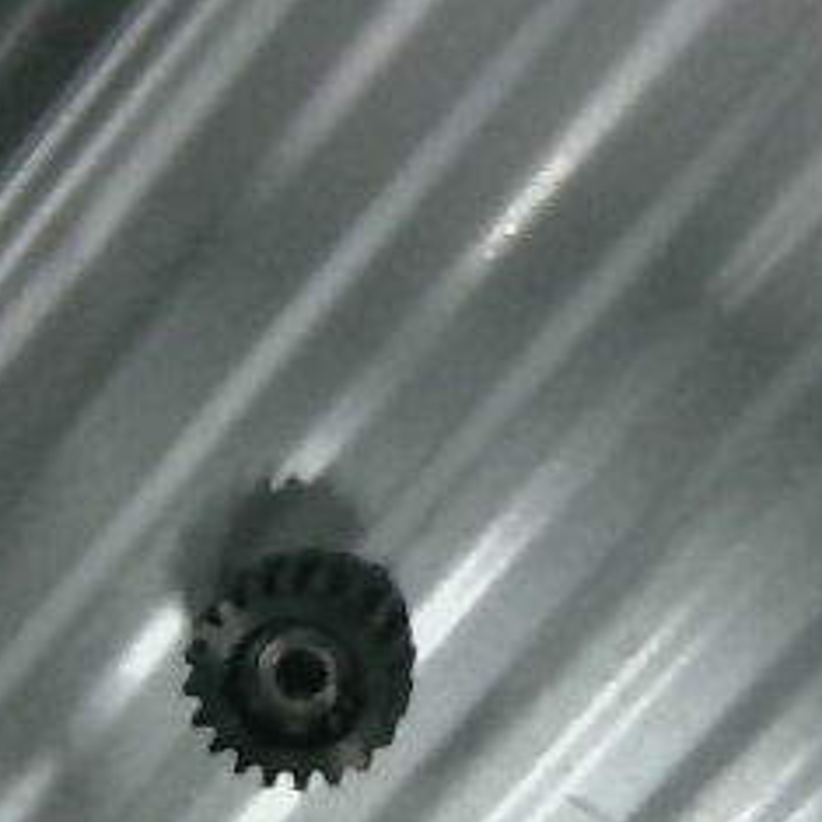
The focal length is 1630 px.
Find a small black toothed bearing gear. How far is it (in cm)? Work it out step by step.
Pixel: (302, 655)
Opposite edges: (300, 550), (300, 788)
Span in the image = 788 − 550 = 238 px
Physical span ≈ 2.2 cm
Distance from the camera = focal length × physical span / span in the image = 1630 × 2.2 / 238 = 15.1 cm
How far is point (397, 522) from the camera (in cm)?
15.9
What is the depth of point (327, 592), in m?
0.150
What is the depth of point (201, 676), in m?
0.152
